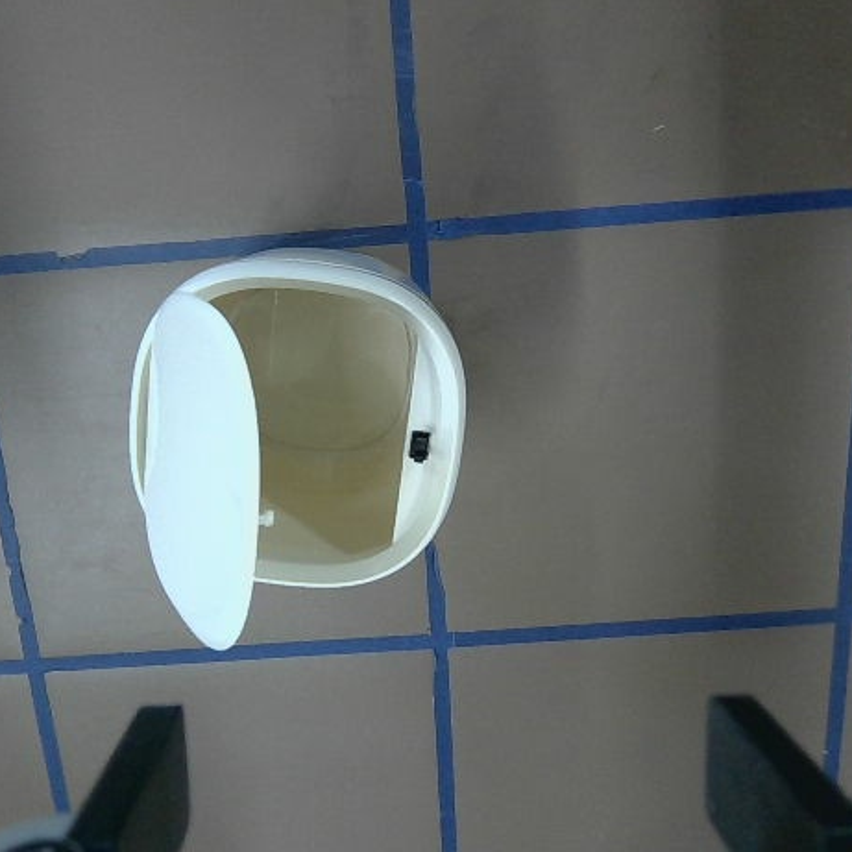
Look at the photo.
**Homework: in the wrist camera image, how far above or below the gripper axis is the small black catch @ (418, 450) (inches)? Leave out the unit. Positive means down.**
-1.0

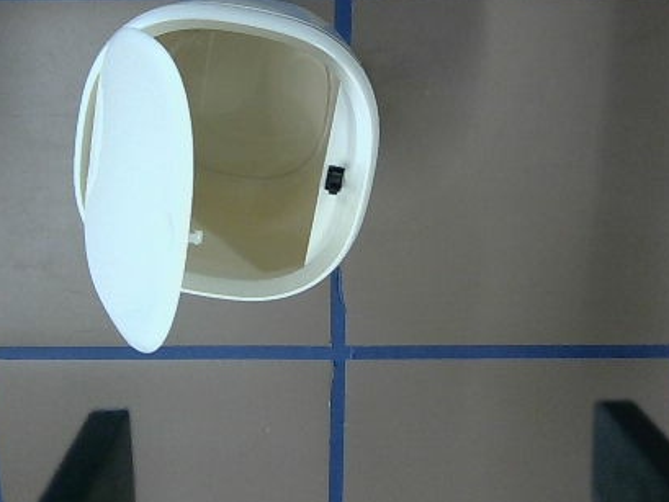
**Homework: in the wrist camera image, how far above or below the gripper axis is the lid @ (139, 197) (inches)? Leave out the unit. Positive means down.**
-1.2

